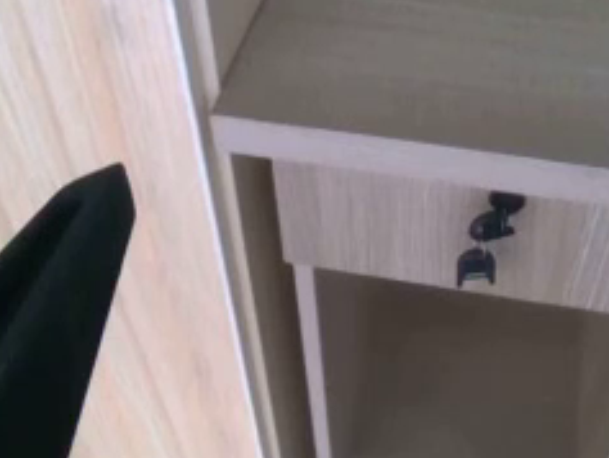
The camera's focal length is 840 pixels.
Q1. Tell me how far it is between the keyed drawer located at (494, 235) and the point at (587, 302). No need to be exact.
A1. The vector from the keyed drawer located at (494, 235) to the point at (587, 302) has a length of 108 mm.

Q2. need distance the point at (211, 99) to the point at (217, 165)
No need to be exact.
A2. Taking depth into account, the point at (211, 99) and the point at (217, 165) are 50 mm apart.

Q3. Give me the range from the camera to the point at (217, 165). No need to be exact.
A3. The point at (217, 165) is at a depth of 540 mm.

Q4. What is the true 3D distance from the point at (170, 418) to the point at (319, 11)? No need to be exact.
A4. Measured in 3D, the distance from the point at (170, 418) to the point at (319, 11) is 416 mm.

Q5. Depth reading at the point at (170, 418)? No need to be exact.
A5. The camera is separated from the point at (170, 418) by 790 mm.

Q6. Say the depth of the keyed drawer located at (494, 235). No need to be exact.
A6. Measured from the camera, the keyed drawer located at (494, 235) is 498 mm away.

